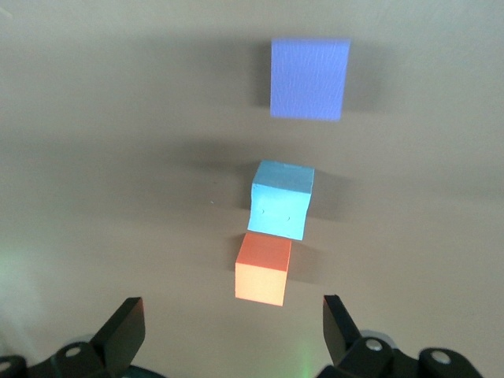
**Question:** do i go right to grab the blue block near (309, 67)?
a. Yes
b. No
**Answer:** a

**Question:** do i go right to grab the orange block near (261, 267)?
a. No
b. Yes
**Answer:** b

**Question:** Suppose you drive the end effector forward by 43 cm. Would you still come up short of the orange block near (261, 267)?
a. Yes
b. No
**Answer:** b

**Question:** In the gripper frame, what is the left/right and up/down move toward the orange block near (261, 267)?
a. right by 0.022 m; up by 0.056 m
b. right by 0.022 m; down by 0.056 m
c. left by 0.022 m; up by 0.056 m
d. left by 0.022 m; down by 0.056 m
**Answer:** b

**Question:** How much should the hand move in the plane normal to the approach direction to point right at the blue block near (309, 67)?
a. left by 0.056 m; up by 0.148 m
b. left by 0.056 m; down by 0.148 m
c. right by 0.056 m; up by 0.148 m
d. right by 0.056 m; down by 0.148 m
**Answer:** c

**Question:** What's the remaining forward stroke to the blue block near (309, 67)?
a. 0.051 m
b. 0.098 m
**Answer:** b

